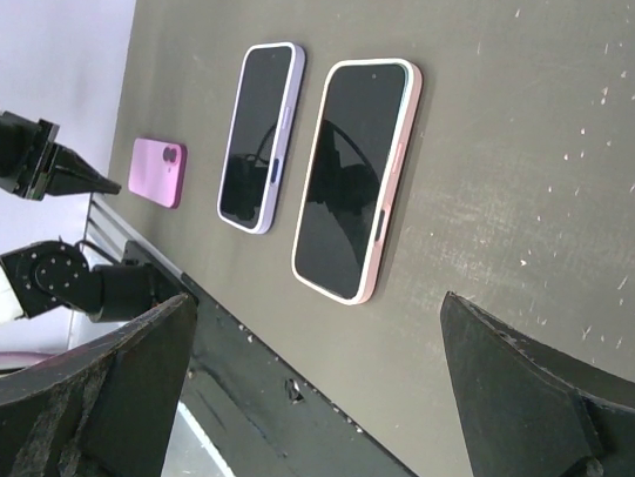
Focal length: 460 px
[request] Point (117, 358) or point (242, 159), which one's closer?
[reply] point (117, 358)
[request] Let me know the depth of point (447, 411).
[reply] roughly 242 mm
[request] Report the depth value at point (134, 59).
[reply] roughly 650 mm
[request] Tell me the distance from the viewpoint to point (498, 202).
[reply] roughly 229 mm
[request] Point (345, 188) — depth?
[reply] roughly 295 mm
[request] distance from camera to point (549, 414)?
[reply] roughly 76 mm
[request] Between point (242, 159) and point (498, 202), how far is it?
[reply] roughly 230 mm
